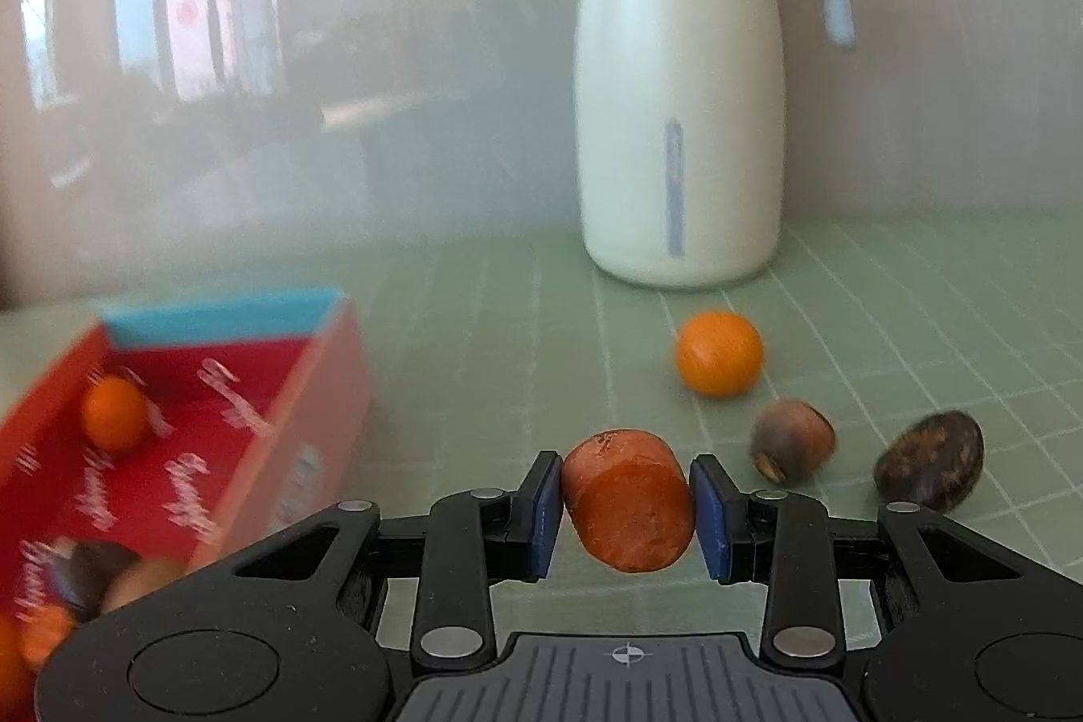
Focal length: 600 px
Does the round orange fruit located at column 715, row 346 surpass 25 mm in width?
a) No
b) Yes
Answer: b
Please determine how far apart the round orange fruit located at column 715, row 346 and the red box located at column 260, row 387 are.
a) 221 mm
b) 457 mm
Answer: a
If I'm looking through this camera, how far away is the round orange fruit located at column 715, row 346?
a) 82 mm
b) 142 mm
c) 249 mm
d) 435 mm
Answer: c
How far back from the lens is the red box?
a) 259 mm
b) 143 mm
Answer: a
